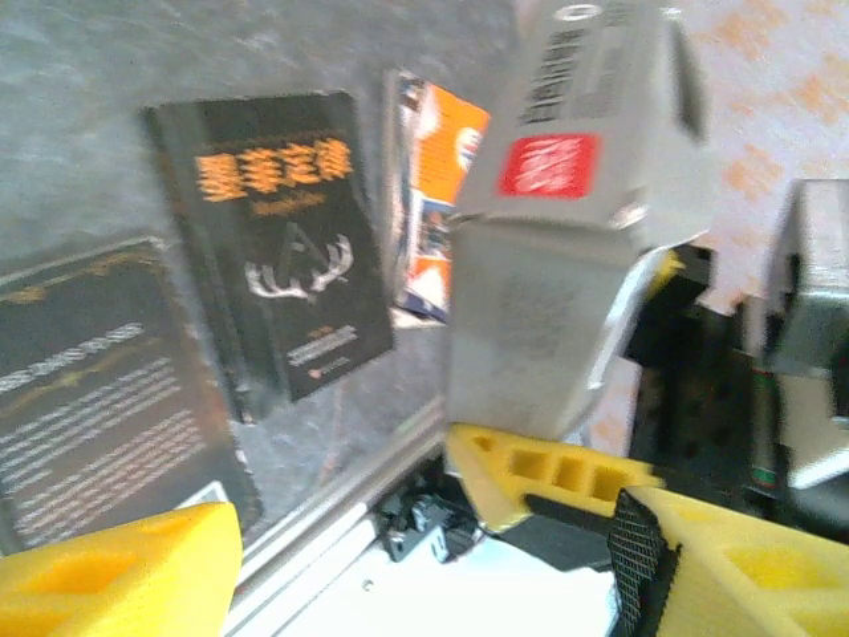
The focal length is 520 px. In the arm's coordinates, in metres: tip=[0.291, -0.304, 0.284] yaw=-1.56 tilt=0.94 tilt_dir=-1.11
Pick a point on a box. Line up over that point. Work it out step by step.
Box: at (557, 238)
Spot straight below the gripper: (35, 366)
Error right in the picture ≈ 0.015 m
Error up in the picture ≈ 0.049 m
Picture right, in the arm's axes = (cos(yaw), sin(yaw)) = (cos(-1.56), sin(-1.56)) = (0.011, -1.000)
Picture up, in the arm's axes = (-sin(yaw), cos(yaw)) = (1.000, 0.011)
Move = error right × picture right + error up × picture up = 0.015 × (0.011, -1.000) + 0.049 × (1.000, 0.011) = (0.049, -0.014) m
New position = tip + move = (0.291, -0.304) + (0.049, -0.014) = (0.340, -0.318) m
Distance to move = √(0.049² + (-0.014)²) = 0.051 m
Lined up before moving (within 0.02 m)? 0.051 ≥ 0.02, so no
